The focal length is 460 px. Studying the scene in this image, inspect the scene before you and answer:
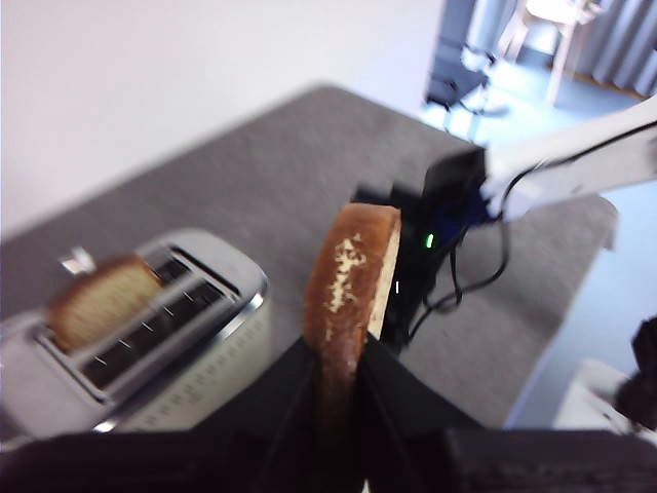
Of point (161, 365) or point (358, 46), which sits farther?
point (358, 46)

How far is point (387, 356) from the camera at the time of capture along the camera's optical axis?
108 mm

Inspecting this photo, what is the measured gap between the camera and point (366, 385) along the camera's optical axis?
101 millimetres

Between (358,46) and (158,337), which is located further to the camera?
(358,46)

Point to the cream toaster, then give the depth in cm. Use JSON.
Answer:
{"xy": [154, 339], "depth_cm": 44.6}

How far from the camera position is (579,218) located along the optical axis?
89.5cm

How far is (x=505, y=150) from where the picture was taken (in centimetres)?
45.5

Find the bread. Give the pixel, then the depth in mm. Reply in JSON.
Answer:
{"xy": [349, 277], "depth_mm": 106}

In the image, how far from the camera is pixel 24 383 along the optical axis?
0.407 m

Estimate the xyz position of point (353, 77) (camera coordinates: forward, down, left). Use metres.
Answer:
(1.385, -0.503, -0.051)

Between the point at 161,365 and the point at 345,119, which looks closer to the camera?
the point at 161,365

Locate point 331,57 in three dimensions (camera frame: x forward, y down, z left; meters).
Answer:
(1.248, -0.508, 0.014)

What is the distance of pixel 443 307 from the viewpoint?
28.50 inches

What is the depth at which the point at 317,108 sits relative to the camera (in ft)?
3.755

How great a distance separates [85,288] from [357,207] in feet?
1.286

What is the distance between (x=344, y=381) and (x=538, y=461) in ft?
0.184

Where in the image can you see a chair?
(542, 9)

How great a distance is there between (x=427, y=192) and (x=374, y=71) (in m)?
1.099

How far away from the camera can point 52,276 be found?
0.721 meters

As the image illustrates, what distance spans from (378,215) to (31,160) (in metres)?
0.822
